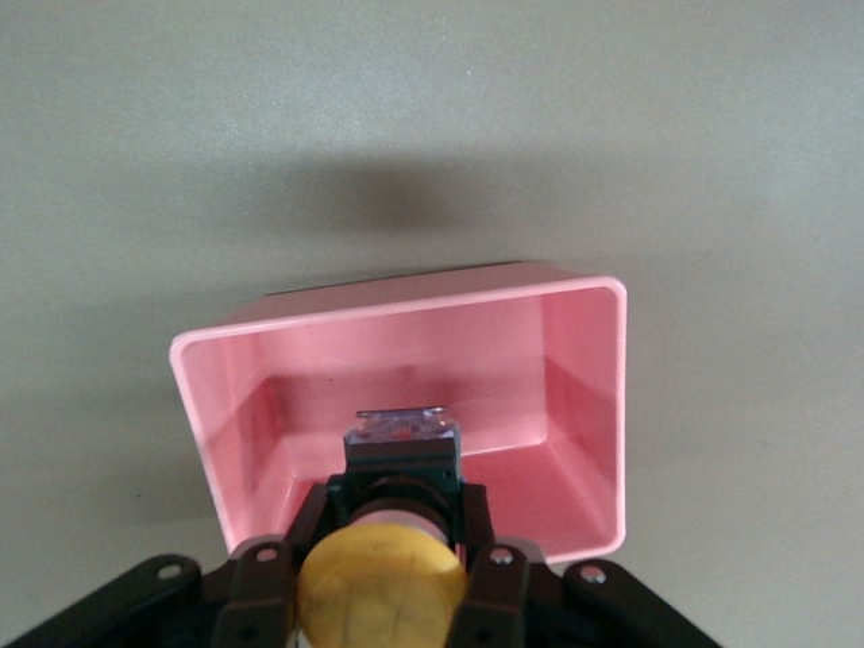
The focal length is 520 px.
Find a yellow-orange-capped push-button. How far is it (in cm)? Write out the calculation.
Pixel: (380, 586)
Edges: (297, 585), (465, 585)
Size in pixels = 465 - 297 = 168 px
Actual size: about 3.6 cm
Depth = focal length * actual size / size in pixels = 520 * 3.6 / 168 = 11.1 cm
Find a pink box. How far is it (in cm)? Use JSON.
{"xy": [515, 344], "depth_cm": 24.3}
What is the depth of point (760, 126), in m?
0.23
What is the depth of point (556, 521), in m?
0.21
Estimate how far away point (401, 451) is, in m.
0.15
